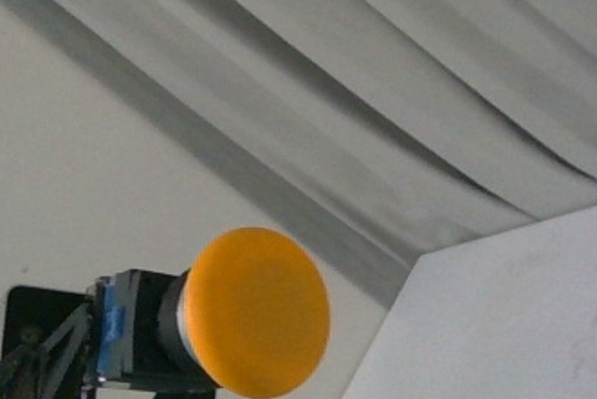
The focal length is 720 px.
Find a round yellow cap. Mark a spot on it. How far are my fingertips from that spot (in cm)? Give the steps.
Where the fingertips would meet: at (305, 349), depth ≈ 10.0 cm
Round yellow cap: at (257, 315), depth ≈ 14.3 cm
Forward = object depth − fingertip depth = 14.3 − 10.0 = 4.3 cm
Right of the fingertips ≈ -0.6 cm
Down from the fingertips ≈ 0.3 cm
Straight-line distance = √(forward² + right² + down²) = √(4.3² + (-0.6)² + 0.3²) = 4.4 cm
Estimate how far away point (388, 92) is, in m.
0.699
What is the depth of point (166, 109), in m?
0.923
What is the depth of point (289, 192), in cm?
95.6
